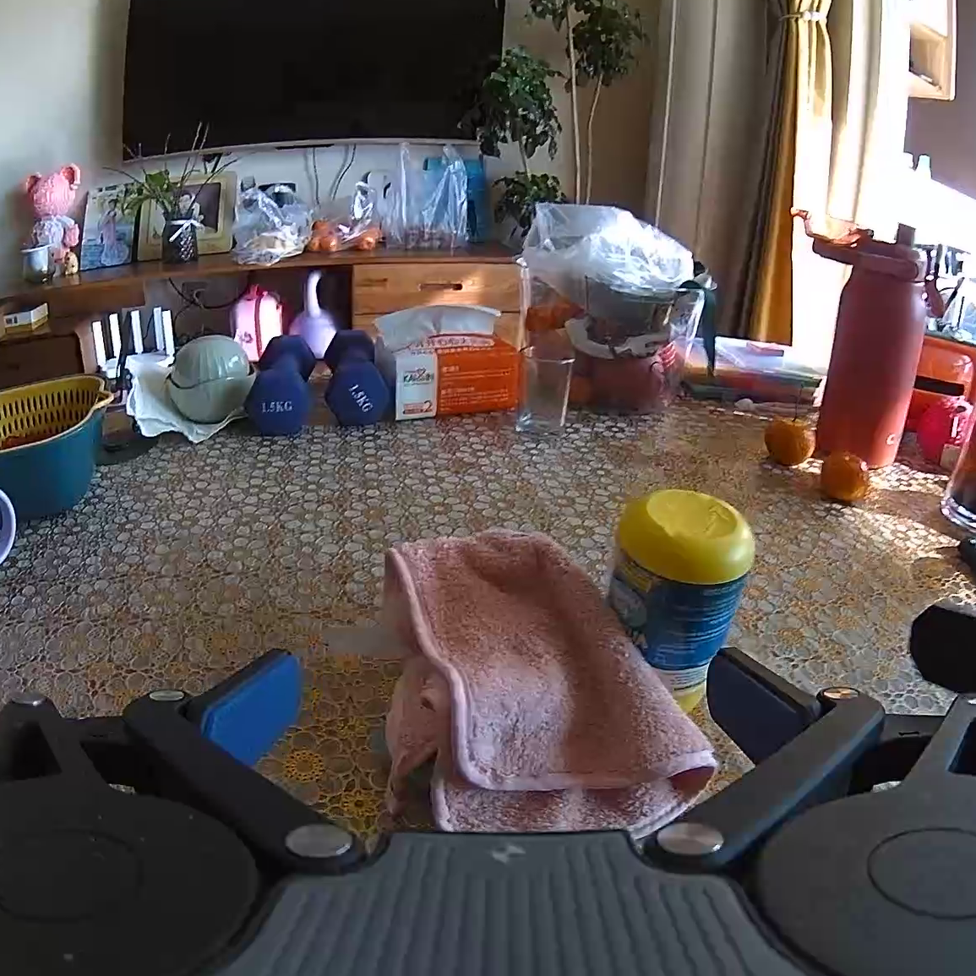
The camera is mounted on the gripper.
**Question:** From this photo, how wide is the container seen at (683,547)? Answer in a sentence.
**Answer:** I'd put it at 5.6 cm.

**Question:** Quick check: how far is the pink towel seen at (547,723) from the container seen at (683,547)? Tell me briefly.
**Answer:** Roughly 9.0 cm in a straight line.

